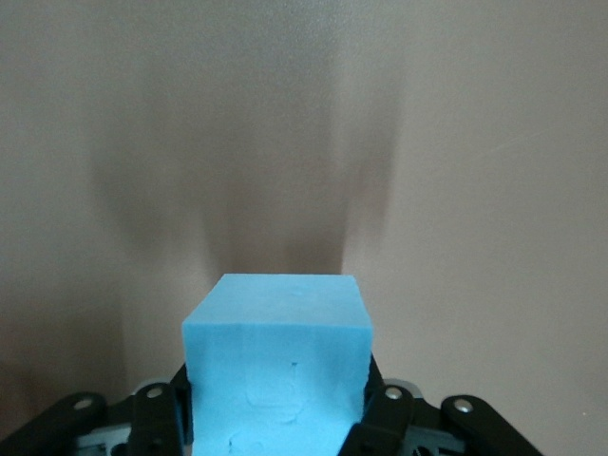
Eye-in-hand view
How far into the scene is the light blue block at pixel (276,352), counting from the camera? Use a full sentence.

From where the picture was taken, the light blue block at pixel (276,352) is about 11.6 centimetres away.

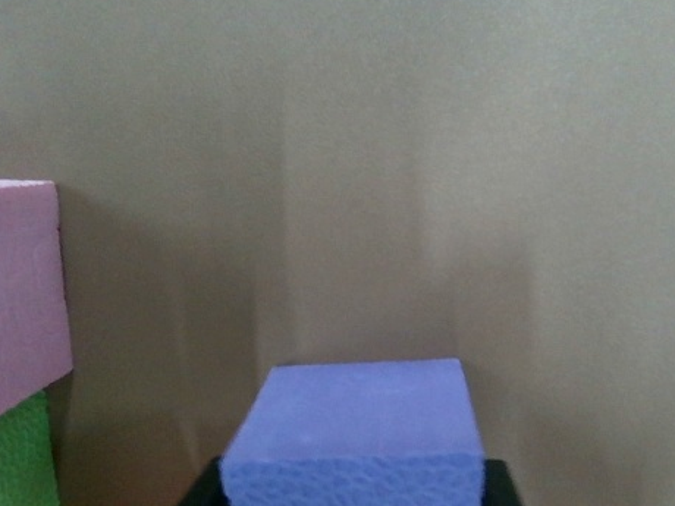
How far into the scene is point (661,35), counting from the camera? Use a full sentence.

From where the picture was taken, point (661,35) is about 15.4 centimetres away.

